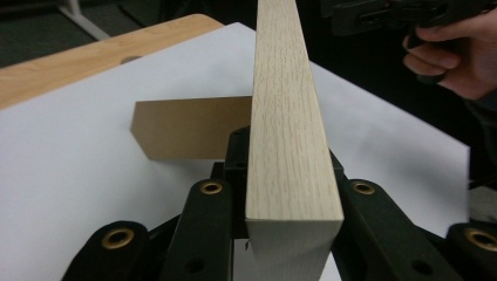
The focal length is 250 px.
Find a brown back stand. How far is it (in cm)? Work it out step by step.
Pixel: (189, 124)
Opposite edges: (190, 98), (193, 158)
Size in the image = √((193 − 190)² + (158 − 98)²) = 60 px
Real size ≈ 5.6 cm
Distance from the camera = focal length × real size / size in the image = 250 × 5.6 / 60 = 23.3 cm
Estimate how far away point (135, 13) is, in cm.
156.1
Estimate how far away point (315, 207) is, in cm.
6.2
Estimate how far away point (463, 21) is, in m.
0.203
